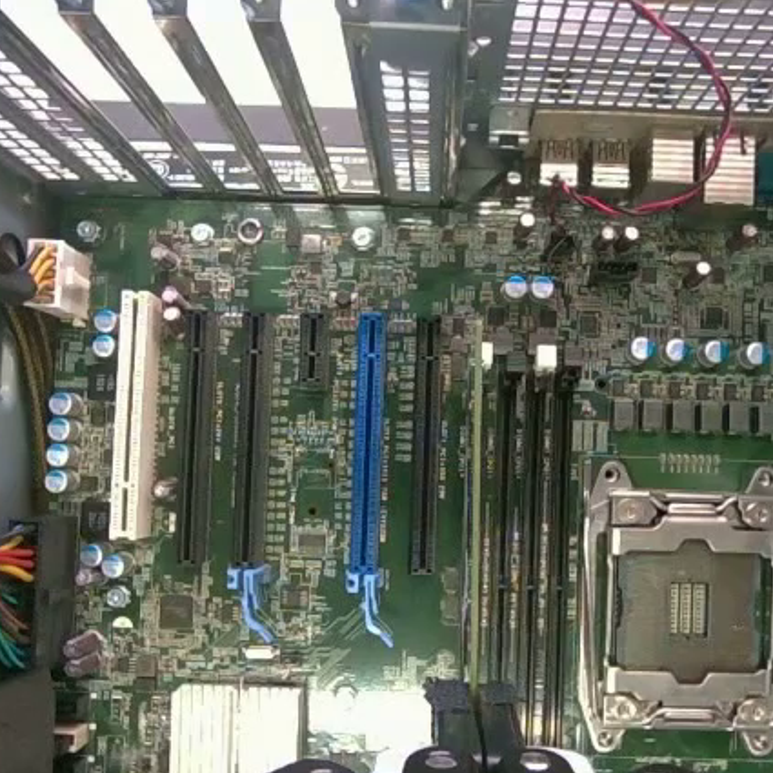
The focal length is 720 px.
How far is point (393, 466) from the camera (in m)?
0.259
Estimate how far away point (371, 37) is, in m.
0.158
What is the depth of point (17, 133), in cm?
21.3
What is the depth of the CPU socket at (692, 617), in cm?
25.3
